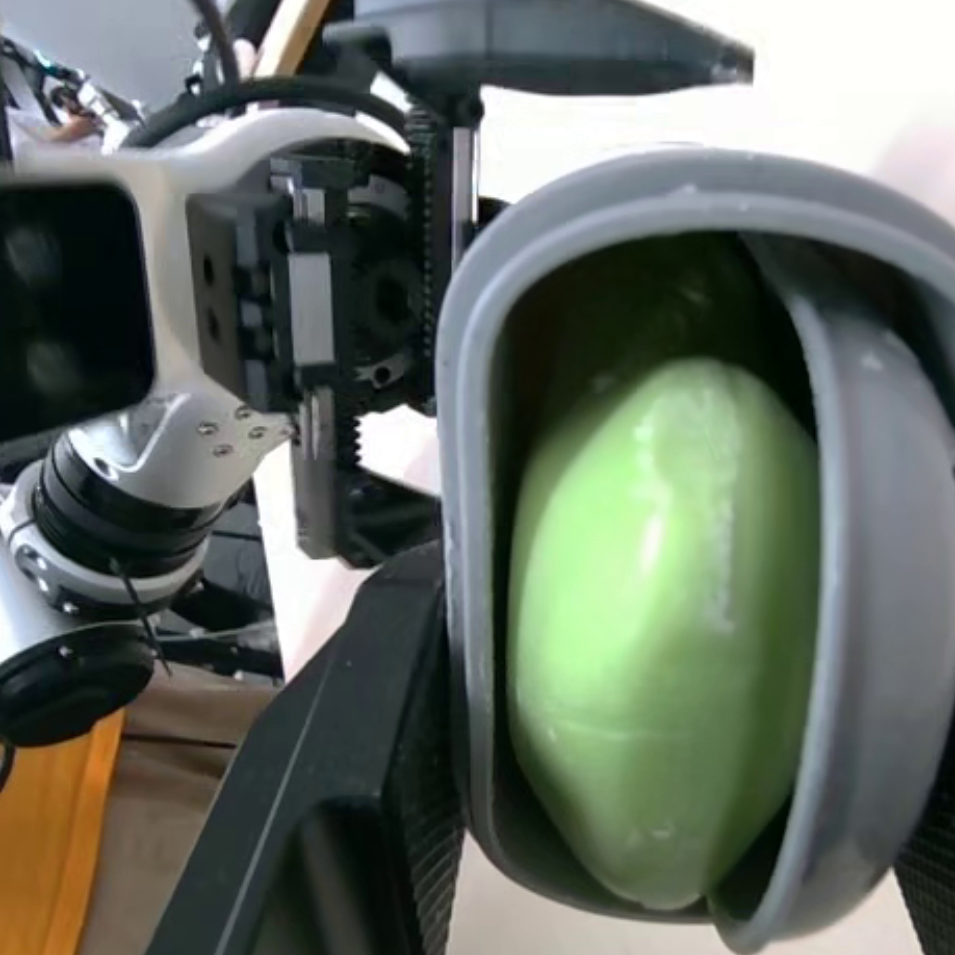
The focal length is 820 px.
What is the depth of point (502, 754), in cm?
6.8
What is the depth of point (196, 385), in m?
0.153
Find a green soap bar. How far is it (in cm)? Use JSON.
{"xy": [664, 566], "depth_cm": 5.4}
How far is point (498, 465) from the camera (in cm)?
6.3
